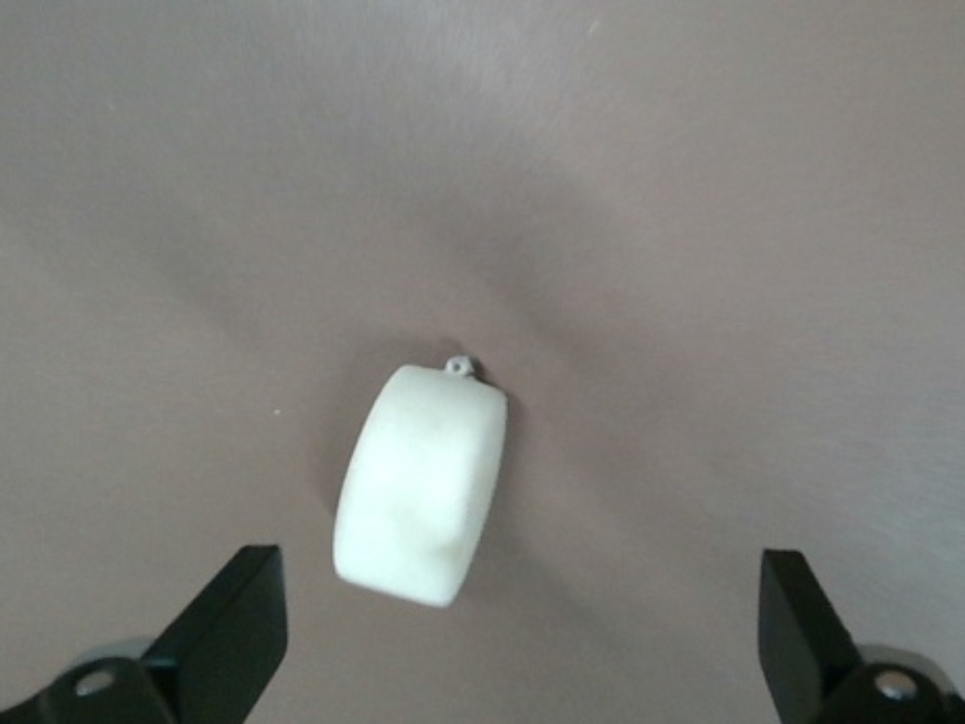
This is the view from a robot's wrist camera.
Longest visible extent of the object located at [423, 481]? (in cm)
Answer:
6.8cm.
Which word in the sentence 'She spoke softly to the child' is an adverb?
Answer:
The adverb is 'softly', because it describes how she spoke.
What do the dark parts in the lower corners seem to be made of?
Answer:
Probably plastic, with metal fasteners
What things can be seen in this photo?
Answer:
A white rounded object with a small loop, and two black gripper fingers
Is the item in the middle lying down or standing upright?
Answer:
Lying down
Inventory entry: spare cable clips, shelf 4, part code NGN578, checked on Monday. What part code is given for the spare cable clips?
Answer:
The part code for the spare cable clips is NGN578.
